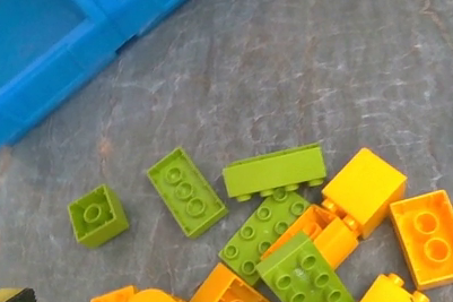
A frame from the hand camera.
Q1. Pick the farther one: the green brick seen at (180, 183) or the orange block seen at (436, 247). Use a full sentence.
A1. Given the green brick seen at (180, 183) and the orange block seen at (436, 247), the farther one from the lens is the green brick.

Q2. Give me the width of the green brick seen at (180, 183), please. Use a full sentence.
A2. The green brick seen at (180, 183) has a width of 0.032 meters.

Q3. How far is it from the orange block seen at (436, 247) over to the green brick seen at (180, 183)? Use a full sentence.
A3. As the crow flies, the orange block seen at (436, 247) to the green brick seen at (180, 183) is 0.170 meters.

